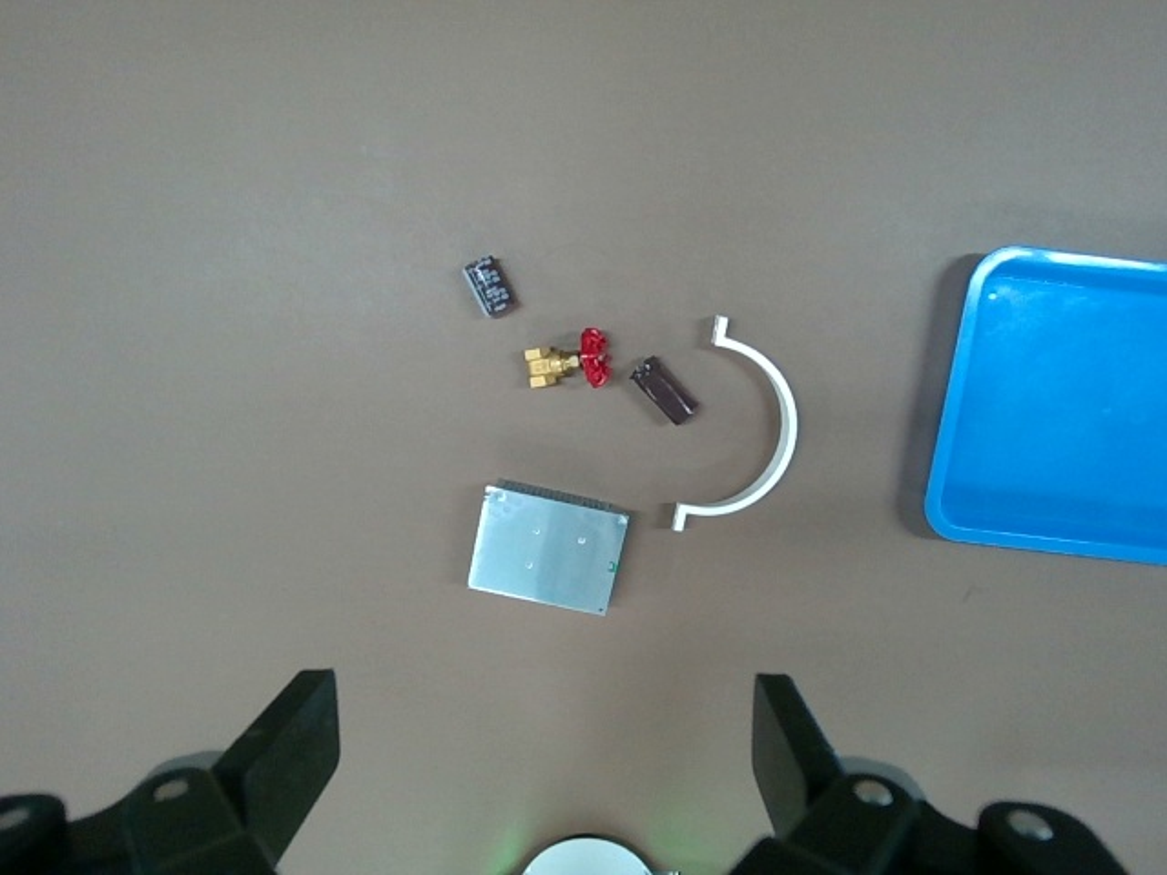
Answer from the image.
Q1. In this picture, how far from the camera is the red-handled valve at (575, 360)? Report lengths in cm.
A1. 62.6 centimeters or so.

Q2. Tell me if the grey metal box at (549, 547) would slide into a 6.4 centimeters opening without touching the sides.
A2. Nope

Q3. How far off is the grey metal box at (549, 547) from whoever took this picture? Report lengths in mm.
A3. 639 millimeters, roughly.

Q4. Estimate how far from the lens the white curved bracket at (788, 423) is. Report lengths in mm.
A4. Depth: 634 millimeters.

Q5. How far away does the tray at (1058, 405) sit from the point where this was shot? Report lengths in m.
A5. It's roughly 0.651 meters from the lens.

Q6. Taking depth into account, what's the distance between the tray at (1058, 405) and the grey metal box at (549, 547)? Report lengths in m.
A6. I get 0.489 meters.

